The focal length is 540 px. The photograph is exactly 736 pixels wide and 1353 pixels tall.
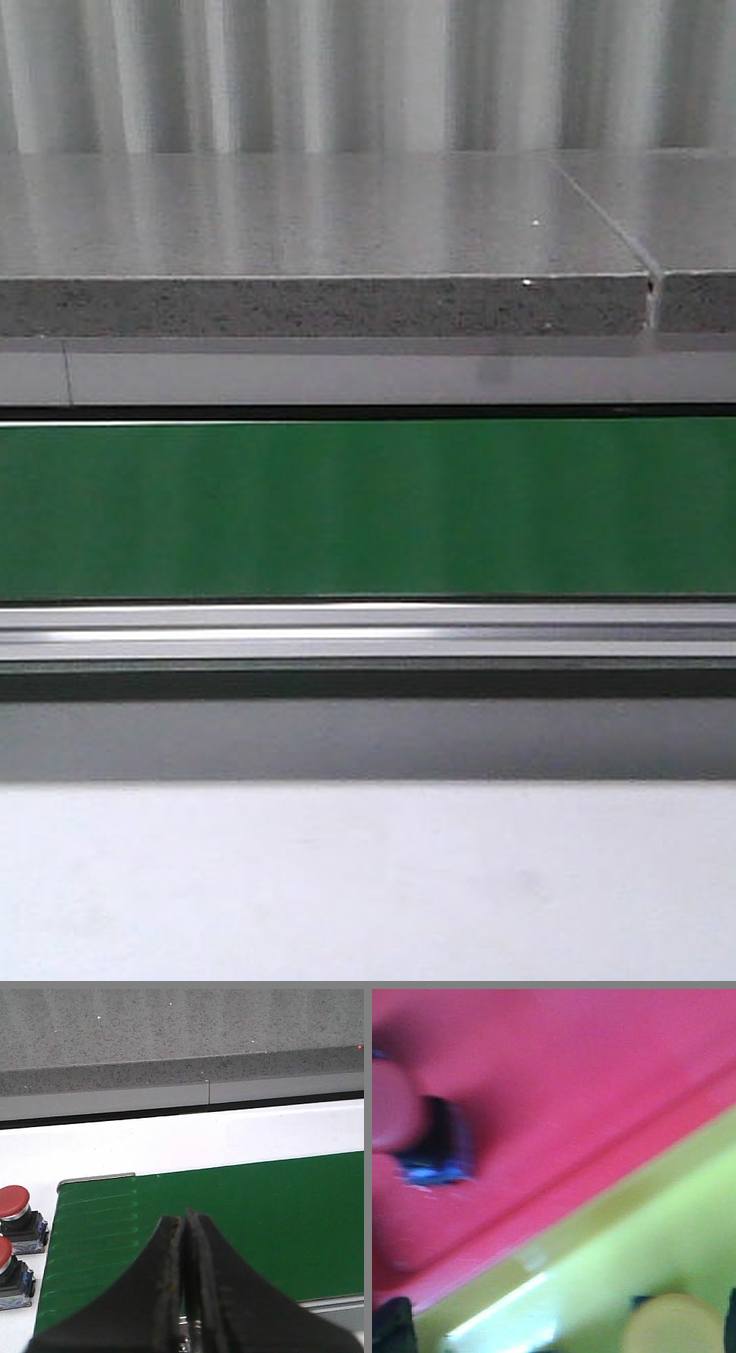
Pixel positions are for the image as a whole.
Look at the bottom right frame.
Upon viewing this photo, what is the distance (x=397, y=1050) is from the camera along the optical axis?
1.003ft

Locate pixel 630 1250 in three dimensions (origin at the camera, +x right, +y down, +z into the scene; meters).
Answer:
(0.038, 0.039, 0.267)

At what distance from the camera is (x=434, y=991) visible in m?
0.31

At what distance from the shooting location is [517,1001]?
30.3 cm

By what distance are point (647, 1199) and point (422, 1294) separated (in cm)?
11.5

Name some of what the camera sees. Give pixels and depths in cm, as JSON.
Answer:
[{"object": "red plastic tray", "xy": [604, 1067], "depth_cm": 28.9}]

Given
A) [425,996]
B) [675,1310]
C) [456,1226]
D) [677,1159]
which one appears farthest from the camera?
[425,996]

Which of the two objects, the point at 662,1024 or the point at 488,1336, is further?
the point at 662,1024

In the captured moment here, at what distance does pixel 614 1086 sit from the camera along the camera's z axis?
0.29 m

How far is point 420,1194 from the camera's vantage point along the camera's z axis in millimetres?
285

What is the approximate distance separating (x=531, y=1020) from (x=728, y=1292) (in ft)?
0.57

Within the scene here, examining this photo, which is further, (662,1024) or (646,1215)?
(662,1024)

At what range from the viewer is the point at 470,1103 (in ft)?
0.96

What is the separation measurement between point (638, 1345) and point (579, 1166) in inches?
4.39

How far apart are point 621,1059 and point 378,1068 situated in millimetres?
128

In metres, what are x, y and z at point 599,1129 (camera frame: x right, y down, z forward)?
(0.024, -0.022, 0.282)

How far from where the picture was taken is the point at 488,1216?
0.914ft

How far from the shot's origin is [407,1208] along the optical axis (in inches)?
11.19
